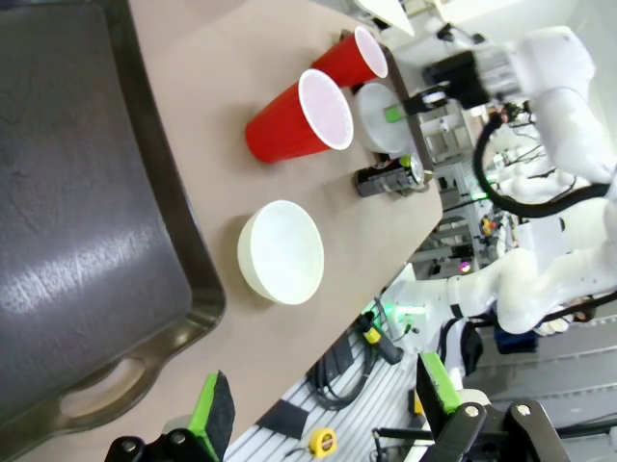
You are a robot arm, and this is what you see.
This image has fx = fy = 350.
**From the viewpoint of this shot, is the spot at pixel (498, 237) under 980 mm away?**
no

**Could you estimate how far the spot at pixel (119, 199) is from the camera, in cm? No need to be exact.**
27 cm

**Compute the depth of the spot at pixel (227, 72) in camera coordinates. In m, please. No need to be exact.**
0.40 m

